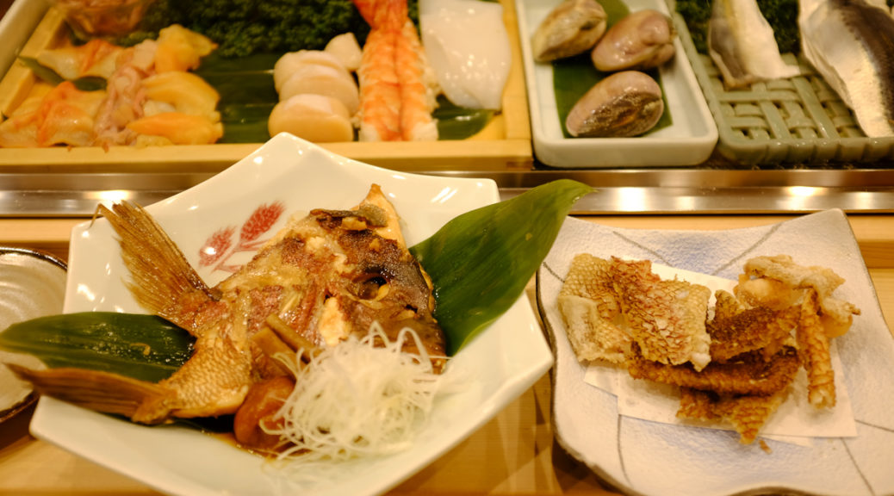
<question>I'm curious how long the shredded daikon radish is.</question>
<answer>about 71 mm</answer>
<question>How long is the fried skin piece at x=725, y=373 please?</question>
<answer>about 80 mm</answer>
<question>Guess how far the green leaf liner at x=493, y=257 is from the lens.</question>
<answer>about 294 mm</answer>
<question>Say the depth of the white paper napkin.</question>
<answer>about 315 mm</answer>
